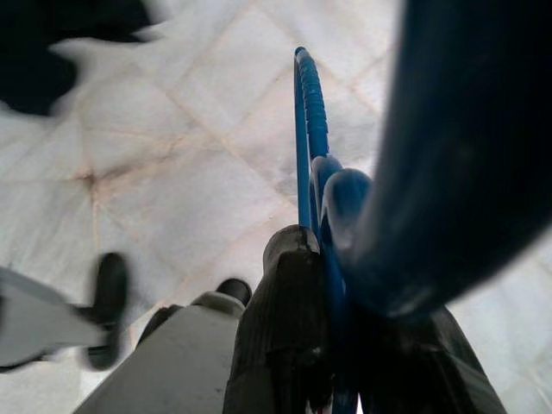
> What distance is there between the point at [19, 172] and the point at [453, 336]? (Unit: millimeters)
approximately 829 millimeters
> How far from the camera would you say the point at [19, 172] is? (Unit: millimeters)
approximately 690 millimeters
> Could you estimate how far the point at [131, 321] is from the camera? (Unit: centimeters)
approximately 64.7 centimeters
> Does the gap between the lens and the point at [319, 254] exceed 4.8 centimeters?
yes
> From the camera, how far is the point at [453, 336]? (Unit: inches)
approximately 2.7 inches
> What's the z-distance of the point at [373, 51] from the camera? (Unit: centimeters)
approximately 70.7 centimeters
